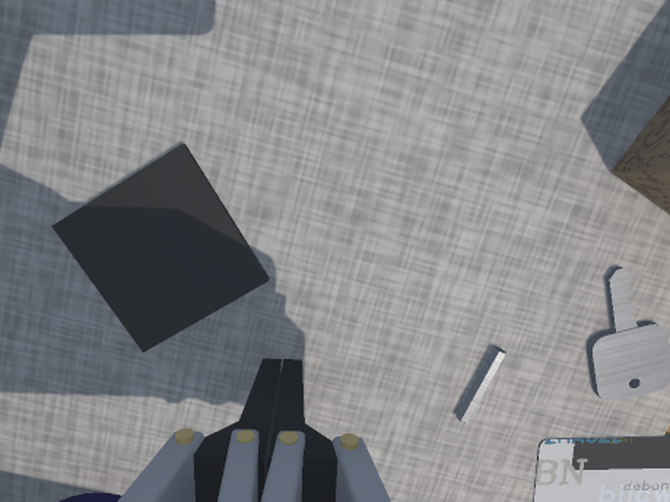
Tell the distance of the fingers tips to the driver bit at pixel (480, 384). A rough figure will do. 3 inches
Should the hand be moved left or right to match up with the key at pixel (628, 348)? right
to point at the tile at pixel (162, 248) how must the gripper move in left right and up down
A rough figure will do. 2 inches left and 2 inches up
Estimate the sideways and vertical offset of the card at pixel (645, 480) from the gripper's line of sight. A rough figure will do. 6 inches right and 2 inches down
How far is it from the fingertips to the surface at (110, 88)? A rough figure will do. 5 inches
